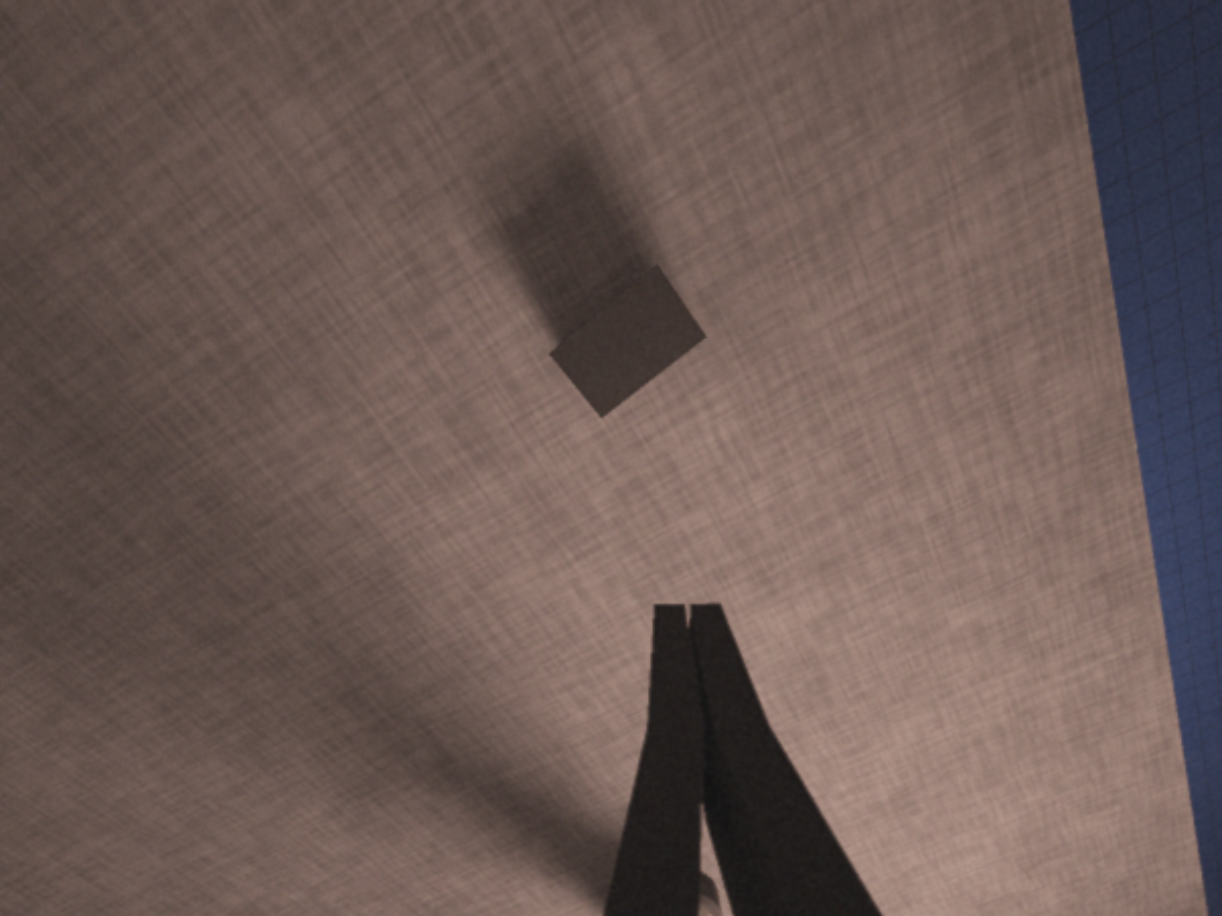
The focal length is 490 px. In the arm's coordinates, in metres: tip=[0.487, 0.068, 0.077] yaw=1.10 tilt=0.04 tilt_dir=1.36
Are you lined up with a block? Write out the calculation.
Block: pixel (629, 343)
Going straight down, the gripper lands at: (640, 427)
Error right in the image ≈ -0.007 m
Error up in the image ≈ 0.044 m
Image right, in the arm's axes = (cos(yaw), sin(yaw)) = (cos(1.10), sin(1.10)) = (0.454, 0.891)
Image up, in the arm's axes = (-sin(yaw), cos(yaw)) = (-0.891, 0.454)
Move = error right × image right + error up × image up = -0.007 × (0.454, 0.891) + 0.044 × (-0.891, 0.454) = (-0.042, 0.014) m
New position = tip + move = (0.487, 0.068) + (-0.042, 0.014) = (0.445, 0.082) m
Distance to move = √((-0.042)² + 0.014²) = 0.044 m
Lined up (within 0.02 m)? 0.044 ≥ 0.02, so no
